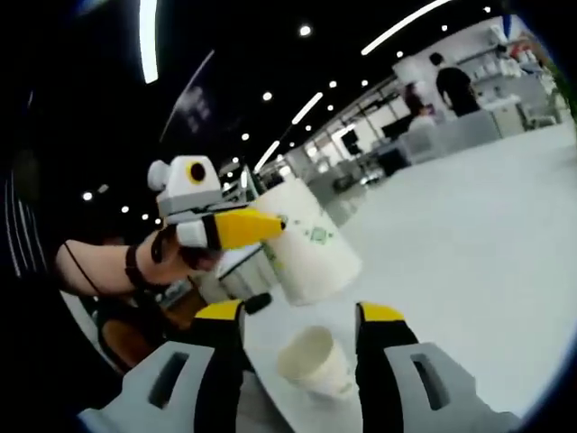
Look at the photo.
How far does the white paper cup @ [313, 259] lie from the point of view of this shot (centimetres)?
12.9 centimetres
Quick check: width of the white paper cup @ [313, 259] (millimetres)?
54 millimetres
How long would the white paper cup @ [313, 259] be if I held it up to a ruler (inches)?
3.5 inches
